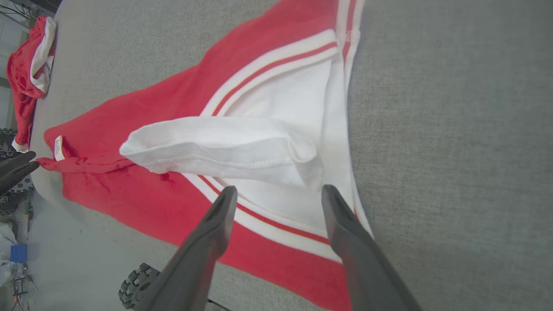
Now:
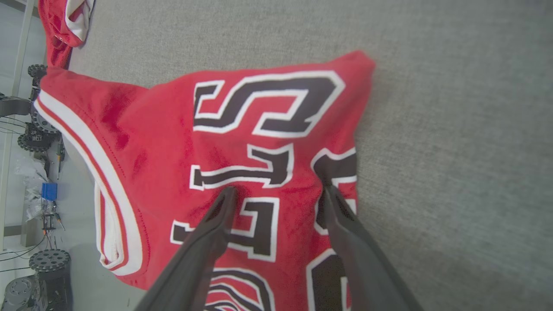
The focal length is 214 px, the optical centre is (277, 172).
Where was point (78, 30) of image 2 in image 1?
[41, 85]
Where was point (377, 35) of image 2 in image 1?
[187, 56]
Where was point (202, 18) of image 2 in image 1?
[119, 62]
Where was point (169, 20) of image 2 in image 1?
[102, 67]
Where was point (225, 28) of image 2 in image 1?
[130, 66]
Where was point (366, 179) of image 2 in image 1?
moved
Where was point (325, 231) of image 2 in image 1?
moved
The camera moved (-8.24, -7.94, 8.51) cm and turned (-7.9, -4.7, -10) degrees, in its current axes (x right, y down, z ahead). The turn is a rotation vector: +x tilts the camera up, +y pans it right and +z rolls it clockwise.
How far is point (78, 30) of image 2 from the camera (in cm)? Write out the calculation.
Match in image 1: (41, 85)
Lens distortion: too large to triangulate
Estimated depth ≈ 28.0 cm
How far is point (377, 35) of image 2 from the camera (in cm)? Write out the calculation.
Match in image 1: (187, 56)
Lens distortion: small
Corrected for the turn = (187, 56) rotated by (7.9, 4.7, 10) degrees = (225, 5)
Parallax in x = 225 - 377 = -152 px
Pixels from centre = 225 - 277 = -52 px
Depth = (focal length × move right - pixels from centre × move ahead) / parallax = (214 × (-8.24) - (-52) × 8.51) / (-152) = (-1763.36 - (-442.52)) / (-152) = -1320.84 / (-152) = 8.7 cm
